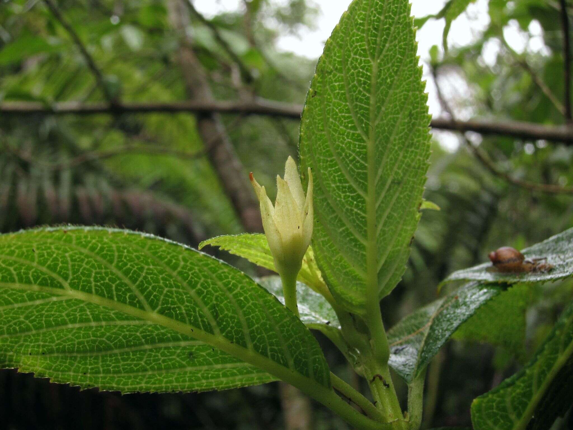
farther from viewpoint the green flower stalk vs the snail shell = snail shell
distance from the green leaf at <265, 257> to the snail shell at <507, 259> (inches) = 3
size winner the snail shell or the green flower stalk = green flower stalk
